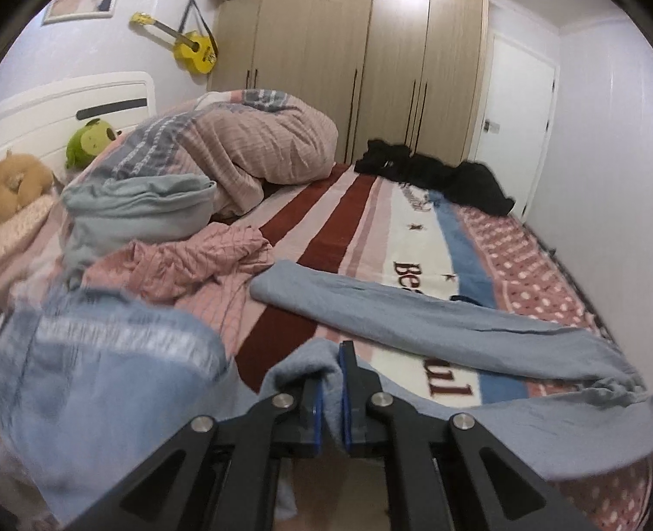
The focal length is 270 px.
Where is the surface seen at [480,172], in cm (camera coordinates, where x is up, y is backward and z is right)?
(35.1, -81.7, 56.7)

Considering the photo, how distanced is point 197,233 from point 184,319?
0.309 m

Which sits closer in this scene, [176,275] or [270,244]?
[176,275]

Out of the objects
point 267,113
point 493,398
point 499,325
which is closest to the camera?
point 493,398

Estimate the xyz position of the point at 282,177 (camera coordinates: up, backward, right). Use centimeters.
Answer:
(26.0, -74.7, -12.9)

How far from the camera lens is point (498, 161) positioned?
2.104m

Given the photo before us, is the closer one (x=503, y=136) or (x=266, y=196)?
(x=266, y=196)

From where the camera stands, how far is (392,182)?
100.2 cm

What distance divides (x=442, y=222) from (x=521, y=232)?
1.138 ft

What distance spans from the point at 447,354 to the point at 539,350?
169mm

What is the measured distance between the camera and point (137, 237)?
1.100ft

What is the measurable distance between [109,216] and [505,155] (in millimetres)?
2937

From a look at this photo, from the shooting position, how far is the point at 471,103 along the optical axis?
1466 mm

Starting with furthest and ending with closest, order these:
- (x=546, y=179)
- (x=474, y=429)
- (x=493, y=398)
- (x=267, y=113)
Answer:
1. (x=546, y=179)
2. (x=267, y=113)
3. (x=493, y=398)
4. (x=474, y=429)

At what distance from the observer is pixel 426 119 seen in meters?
1.627

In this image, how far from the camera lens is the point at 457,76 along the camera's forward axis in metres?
1.380

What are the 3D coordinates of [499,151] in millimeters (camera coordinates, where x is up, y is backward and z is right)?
(1167, -2042, 1711)

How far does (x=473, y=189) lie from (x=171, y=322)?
3.244ft

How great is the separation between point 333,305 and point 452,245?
1.238ft

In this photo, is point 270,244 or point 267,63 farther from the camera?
point 267,63

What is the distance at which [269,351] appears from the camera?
0.288 metres

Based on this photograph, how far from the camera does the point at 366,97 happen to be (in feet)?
5.355

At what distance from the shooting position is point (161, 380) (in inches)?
5.00
